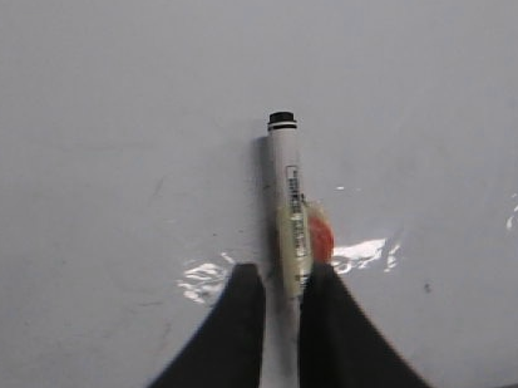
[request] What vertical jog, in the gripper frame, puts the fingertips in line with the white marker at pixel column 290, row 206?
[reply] Down: 6.8 centimeters
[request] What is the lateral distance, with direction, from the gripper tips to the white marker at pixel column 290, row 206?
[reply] Right: 0.6 centimeters
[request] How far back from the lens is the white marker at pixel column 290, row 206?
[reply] Approximately 30.2 centimeters
